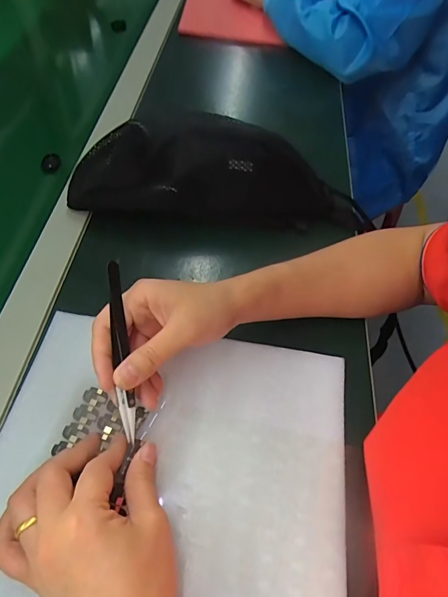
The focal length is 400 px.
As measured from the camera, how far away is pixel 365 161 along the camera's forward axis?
84.4 cm

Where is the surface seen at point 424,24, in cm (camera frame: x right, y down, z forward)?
(31.8, -43.6, 63.6)

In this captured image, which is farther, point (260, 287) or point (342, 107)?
point (342, 107)

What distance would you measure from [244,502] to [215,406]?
0.073 m

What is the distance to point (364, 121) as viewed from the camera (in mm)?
768

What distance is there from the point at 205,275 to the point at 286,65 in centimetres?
52.0

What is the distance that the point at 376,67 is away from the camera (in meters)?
0.634

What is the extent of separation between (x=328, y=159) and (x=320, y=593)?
0.706m

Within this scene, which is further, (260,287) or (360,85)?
(360,85)

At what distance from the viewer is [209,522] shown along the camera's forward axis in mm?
275

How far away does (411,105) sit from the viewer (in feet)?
2.523

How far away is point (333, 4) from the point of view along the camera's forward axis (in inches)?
24.29

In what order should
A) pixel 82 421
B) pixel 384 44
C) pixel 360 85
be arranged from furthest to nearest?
1. pixel 360 85
2. pixel 384 44
3. pixel 82 421

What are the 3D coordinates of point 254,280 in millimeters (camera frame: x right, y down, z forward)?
(25, -14, 324)

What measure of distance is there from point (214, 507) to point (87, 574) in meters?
0.098

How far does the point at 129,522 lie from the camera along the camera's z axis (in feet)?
0.752

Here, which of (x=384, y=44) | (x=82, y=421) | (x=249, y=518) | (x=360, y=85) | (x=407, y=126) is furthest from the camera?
(x=407, y=126)

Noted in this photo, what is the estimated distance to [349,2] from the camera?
1.996 feet

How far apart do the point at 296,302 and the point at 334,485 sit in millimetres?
144

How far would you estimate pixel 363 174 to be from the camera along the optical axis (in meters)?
0.859

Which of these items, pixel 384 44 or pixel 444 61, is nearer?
pixel 384 44

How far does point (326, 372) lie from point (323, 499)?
101 millimetres

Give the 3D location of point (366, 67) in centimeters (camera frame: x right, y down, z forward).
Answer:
(22.5, -36.3, 62.8)
